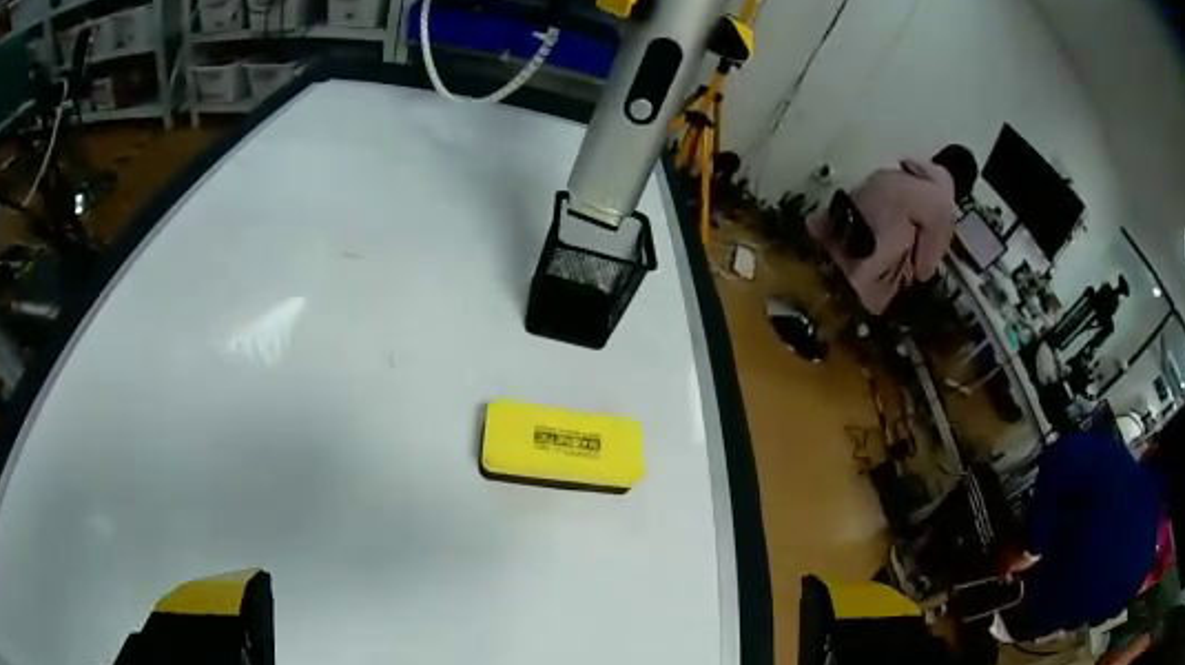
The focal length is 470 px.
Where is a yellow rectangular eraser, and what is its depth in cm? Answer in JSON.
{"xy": [532, 444], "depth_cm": 29.8}
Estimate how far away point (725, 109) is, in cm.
212.2
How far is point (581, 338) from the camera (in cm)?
39.0
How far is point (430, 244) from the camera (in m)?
0.424
